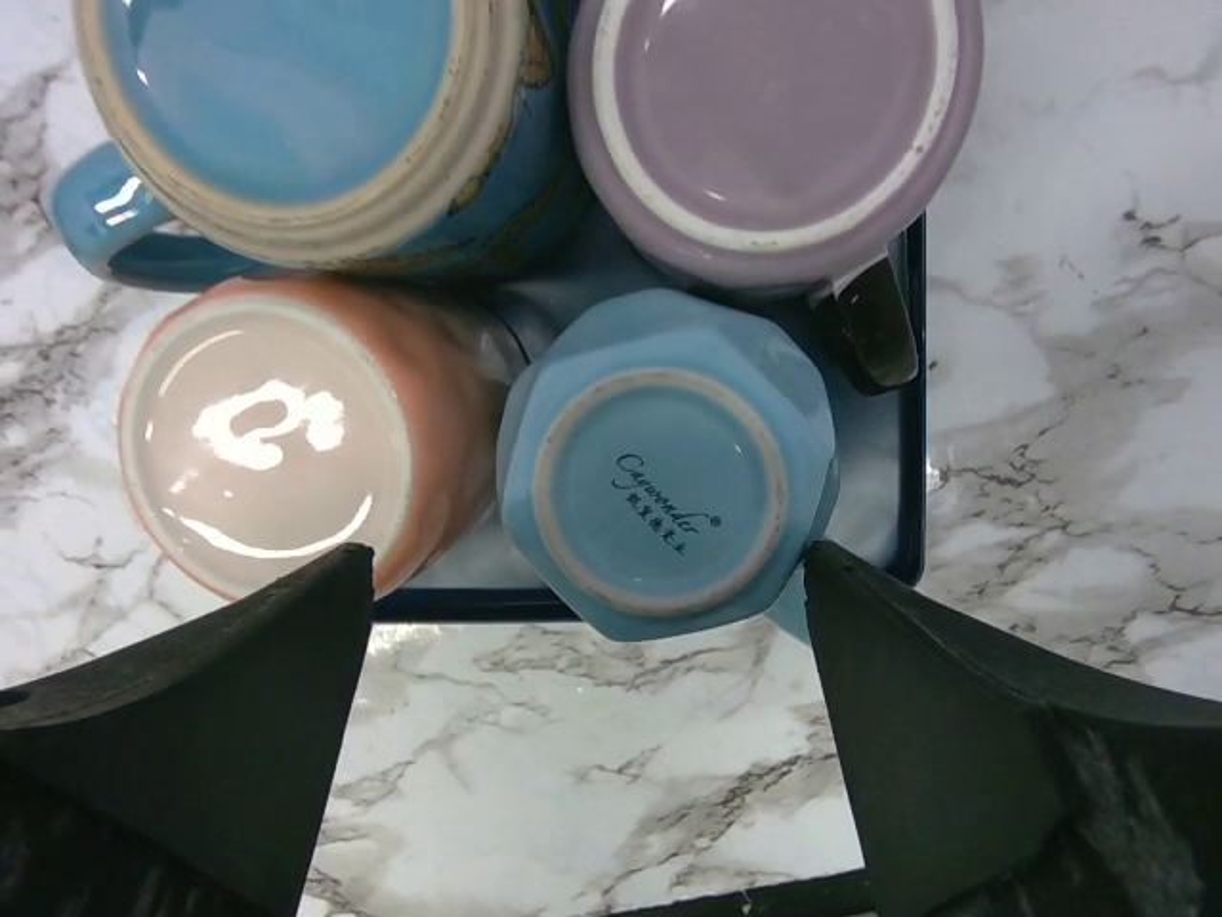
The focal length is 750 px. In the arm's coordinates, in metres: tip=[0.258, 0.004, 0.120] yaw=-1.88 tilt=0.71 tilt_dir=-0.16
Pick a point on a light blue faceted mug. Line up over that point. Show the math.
Light blue faceted mug: pixel (665, 469)
Spot straight below the gripper: (585, 561)
Offset right in the picture ~ 0.016 m
Offset up in the picture ~ 0.020 m
Picture right, in the arm's axes = (cos(yaw), sin(yaw)) = (cos(-1.88), sin(-1.88)) = (-0.304, -0.953)
Picture up, in the arm's axes = (-sin(yaw), cos(yaw)) = (0.953, -0.304)
Move = offset right * picture right + offset up * picture up = 0.016 * (-0.304, -0.953) + 0.020 * (0.953, -0.304) = (0.014, -0.021) m
Goal = tip + move = (0.258, 0.004) + (0.014, -0.021) = (0.272, -0.017) m
Distance to move = sqrt(0.014**2 + (-0.021)**2) = 0.025 m
Lined up before moving (within 0.02 m)? 0.025 >= 0.02, so no
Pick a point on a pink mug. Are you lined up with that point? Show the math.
Pink mug: pixel (268, 440)
Spot straight below the gripper: (585, 561)
Offset right in the picture ~ -0.075 m
Offset up in the picture ~ 0.022 m
Picture right, in the arm's axes = (cos(yaw), sin(yaw)) = (cos(-1.88), sin(-1.88)) = (-0.304, -0.953)
Picture up, in the arm's axes = (-sin(yaw), cos(yaw)) = (0.953, -0.304)
Move = offset right * picture right + offset up * picture up = -0.075 * (-0.304, -0.953) + 0.022 * (0.953, -0.304) = (0.044, 0.065) m
Goal = tip + move = (0.258, 0.004) + (0.044, 0.065) = (0.302, 0.069) m
Distance to move = sqrt(0.044**2 + 0.065**2) = 0.078 m
Lined up (within 0.02 m)? 0.078 >= 0.02, so no
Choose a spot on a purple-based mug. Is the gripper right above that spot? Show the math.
Purple-based mug: pixel (774, 115)
Spot straight below the gripper: (585, 561)
Offset right in the picture ~ 0.036 m
Offset up in the picture ~ 0.087 m
Picture right, in the arm's axes = (cos(yaw), sin(yaw)) = (cos(-1.88), sin(-1.88)) = (-0.304, -0.953)
Picture up, in the arm's axes = (-sin(yaw), cos(yaw)) = (0.953, -0.304)
Move = offset right * picture right + offset up * picture up = 0.036 * (-0.304, -0.953) + 0.087 * (0.953, -0.304) = (0.072, -0.061) m
Goal = tip + move = (0.258, 0.004) + (0.072, -0.061) = (0.330, -0.057) m
Distance to move = sqrt(0.072**2 + (-0.061)**2) = 0.094 m
Lined up (within 0.02 m)? 0.094 >= 0.02, so no
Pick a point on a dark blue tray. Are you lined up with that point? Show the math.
Dark blue tray: pixel (459, 602)
Spot straight below the gripper: (585, 561)
Offset right in the picture ~ -0.066 m
Offset up in the picture ~ -0.049 m
Picture right, in the arm's axes = (cos(yaw), sin(yaw)) = (cos(-1.88), sin(-1.88)) = (-0.304, -0.953)
Picture up, in the arm's axes = (-sin(yaw), cos(yaw)) = (0.953, -0.304)
Move = offset right * picture right + offset up * picture up = -0.066 * (-0.304, -0.953) + (-0.049) * (0.953, -0.304) = (-0.027, 0.078) m
Goal = tip + move = (0.258, 0.004) + (-0.027, 0.078) = (0.231, 0.082) m
Distance to move = sqrt((-0.027)**2 + 0.078**2) = 0.083 m
Lined up (within 0.02 m)? 0.083 >= 0.02, so no
